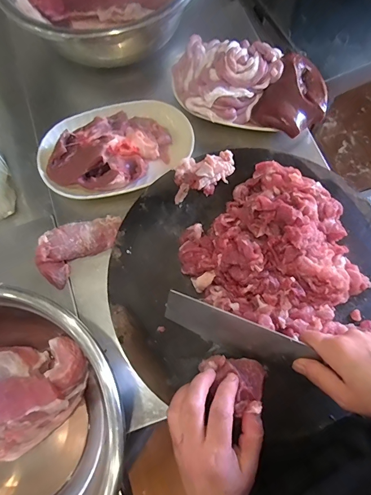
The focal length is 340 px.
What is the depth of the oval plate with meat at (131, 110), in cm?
48.3
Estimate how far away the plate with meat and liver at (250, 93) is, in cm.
48.8
